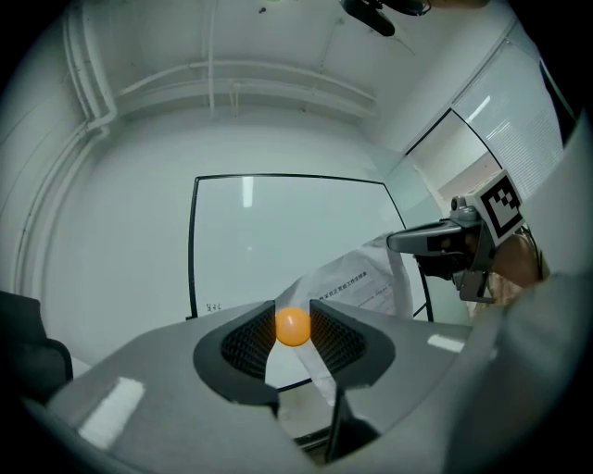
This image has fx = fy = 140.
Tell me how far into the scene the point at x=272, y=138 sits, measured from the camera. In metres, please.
About 1.295 m.
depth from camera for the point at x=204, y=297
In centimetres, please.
About 39.1 cm.
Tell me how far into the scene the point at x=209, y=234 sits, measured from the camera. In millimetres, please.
About 471 mm.
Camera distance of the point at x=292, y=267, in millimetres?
About 514 mm.
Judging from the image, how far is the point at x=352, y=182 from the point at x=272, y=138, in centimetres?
About 103.3 cm.
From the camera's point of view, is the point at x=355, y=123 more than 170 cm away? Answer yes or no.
Yes.
